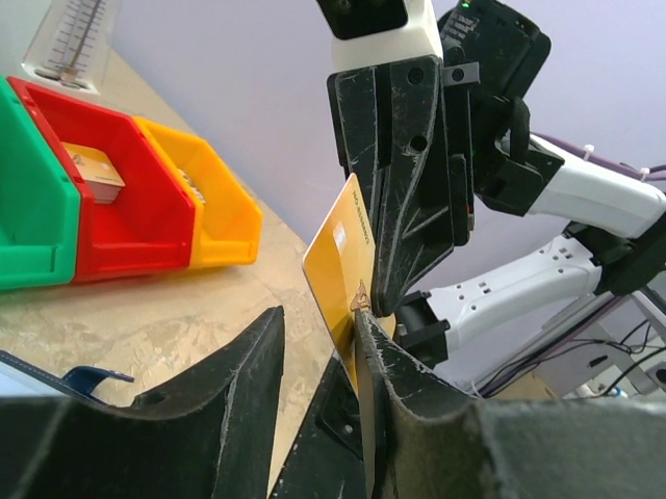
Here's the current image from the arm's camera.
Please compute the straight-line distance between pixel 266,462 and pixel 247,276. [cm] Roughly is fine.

Roughly 45 cm in a straight line.

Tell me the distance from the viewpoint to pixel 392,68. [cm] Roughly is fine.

Close to 19 cm.

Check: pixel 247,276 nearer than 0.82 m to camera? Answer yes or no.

Yes.

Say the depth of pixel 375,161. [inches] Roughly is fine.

8 in, roughly.

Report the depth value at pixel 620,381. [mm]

Depth: 725 mm.

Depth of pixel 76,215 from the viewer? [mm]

299 mm or so.

